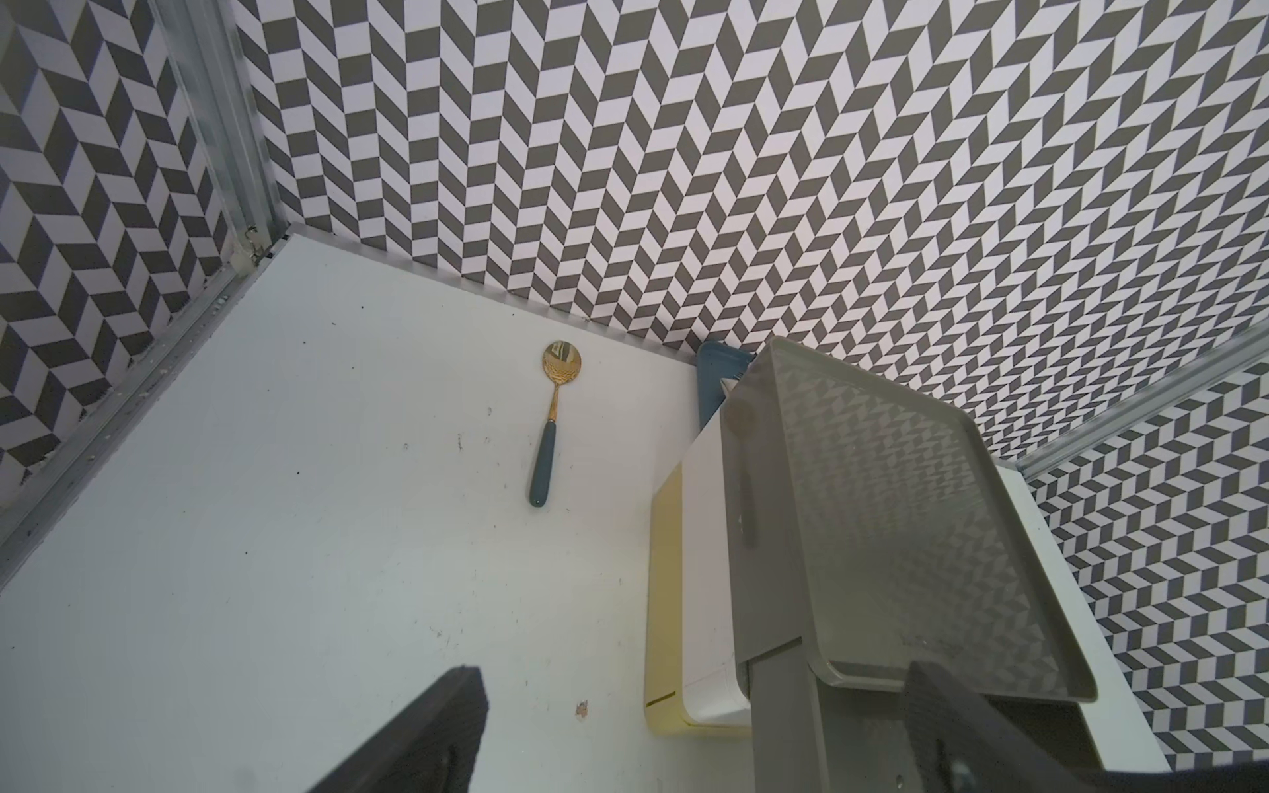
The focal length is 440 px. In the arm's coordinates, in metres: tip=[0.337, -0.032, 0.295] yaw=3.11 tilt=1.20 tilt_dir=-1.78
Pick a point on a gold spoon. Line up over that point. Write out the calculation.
Gold spoon: at (562, 359)
Going straight down, the gripper lands at: (496, 772)
Offset right in the picture ≈ -0.018 m, after correcting for the viewing angle (in raw pixels, the point is right of the landing spot)
Offset up in the picture ≈ 0.338 m
Picture right, in the arm's axes = (cos(yaw), sin(yaw)) = (cos(3.11), sin(3.11)) = (-1.000, 0.032)
Picture up, in the arm's axes = (-sin(yaw), cos(yaw)) = (-0.032, -1.000)
Move = offset right * picture right + offset up * picture up = -0.018 * (-1.000, 0.032) + 0.338 * (-0.032, -1.000) = (0.007, -0.339) m
Goal = tip + move = (0.337, -0.032) + (0.007, -0.339) = (0.344, -0.371) m
Length of the move = sqrt(0.007^2 + (-0.339)^2) = 0.339 m
Lined up before the move (within 0.02 m)? 0.339 >= 0.02, so no
